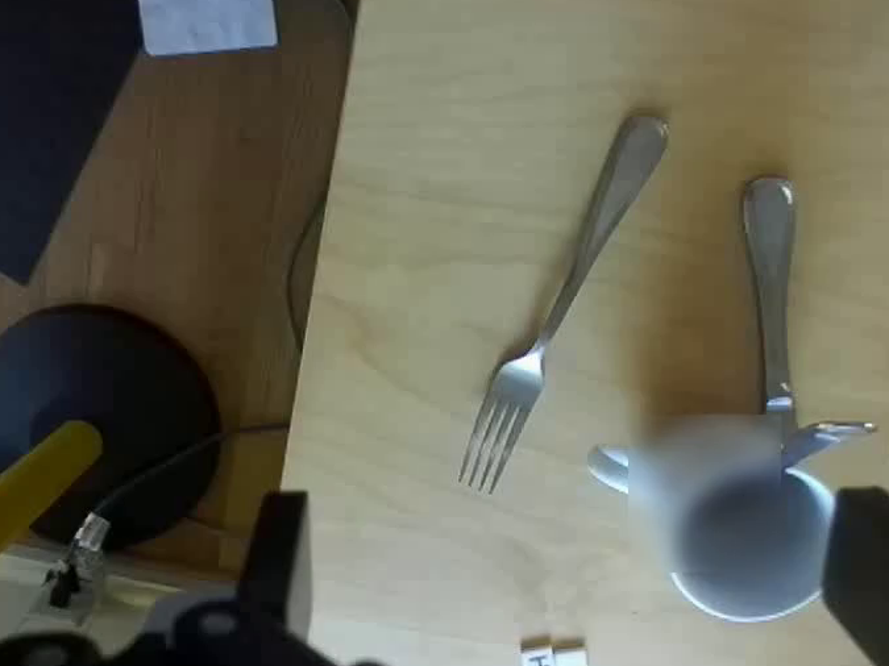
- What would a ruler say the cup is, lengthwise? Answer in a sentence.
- It's about 4.3 inches long.
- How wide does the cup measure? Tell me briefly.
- 2.8 inches
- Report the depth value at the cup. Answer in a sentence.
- The camera is 18.3 inches from the cup.
